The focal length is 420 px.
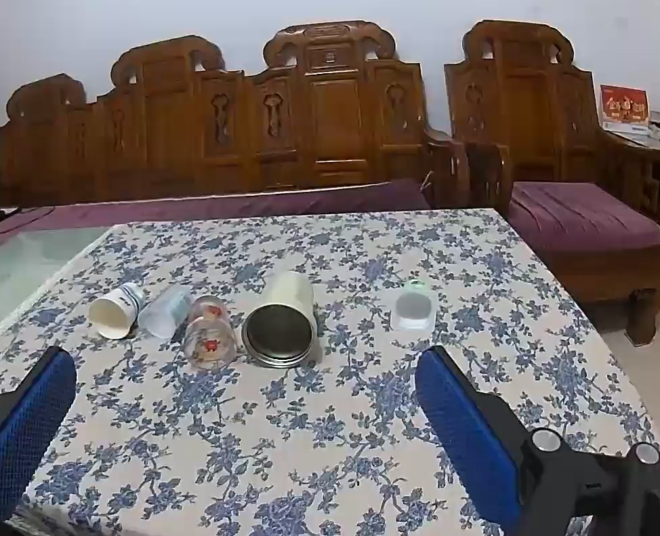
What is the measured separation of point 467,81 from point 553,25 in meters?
0.521

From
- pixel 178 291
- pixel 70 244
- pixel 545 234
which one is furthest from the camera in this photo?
pixel 545 234

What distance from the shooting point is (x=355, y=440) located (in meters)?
0.409

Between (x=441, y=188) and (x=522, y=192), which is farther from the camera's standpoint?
(x=522, y=192)

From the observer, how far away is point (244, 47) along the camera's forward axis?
150.6 cm

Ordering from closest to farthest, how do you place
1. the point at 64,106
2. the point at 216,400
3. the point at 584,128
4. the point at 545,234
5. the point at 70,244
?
the point at 216,400, the point at 70,244, the point at 545,234, the point at 584,128, the point at 64,106

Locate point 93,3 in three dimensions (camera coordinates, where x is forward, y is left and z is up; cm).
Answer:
(139.8, 103.2, 121.6)

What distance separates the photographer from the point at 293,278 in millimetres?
577

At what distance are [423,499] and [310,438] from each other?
0.137 meters

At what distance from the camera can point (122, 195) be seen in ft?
5.448

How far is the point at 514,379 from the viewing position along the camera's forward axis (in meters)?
0.468

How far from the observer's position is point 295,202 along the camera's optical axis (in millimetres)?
1450

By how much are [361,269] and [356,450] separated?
39.7cm

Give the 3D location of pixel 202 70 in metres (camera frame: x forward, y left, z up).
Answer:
(1.526, 0.504, 0.818)

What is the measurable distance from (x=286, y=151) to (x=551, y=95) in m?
1.145

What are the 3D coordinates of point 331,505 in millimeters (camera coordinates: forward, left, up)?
(337, -11, -216)

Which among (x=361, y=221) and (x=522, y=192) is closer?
(x=361, y=221)

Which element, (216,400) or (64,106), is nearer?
(216,400)

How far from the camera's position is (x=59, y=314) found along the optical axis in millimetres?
622

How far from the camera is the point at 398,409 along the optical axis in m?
0.444

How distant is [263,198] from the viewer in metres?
1.506

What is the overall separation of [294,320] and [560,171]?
148.3 centimetres

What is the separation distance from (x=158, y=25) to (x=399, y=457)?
1.809 metres
